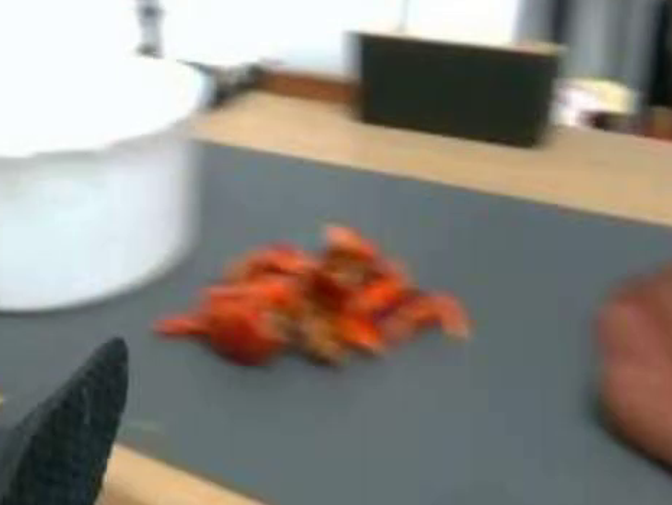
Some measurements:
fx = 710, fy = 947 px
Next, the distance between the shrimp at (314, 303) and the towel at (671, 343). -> 22 cm
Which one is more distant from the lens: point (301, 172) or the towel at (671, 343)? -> point (301, 172)
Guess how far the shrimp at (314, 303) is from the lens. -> 44 cm
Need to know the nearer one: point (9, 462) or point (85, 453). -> point (9, 462)
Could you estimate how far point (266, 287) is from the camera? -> 43 cm
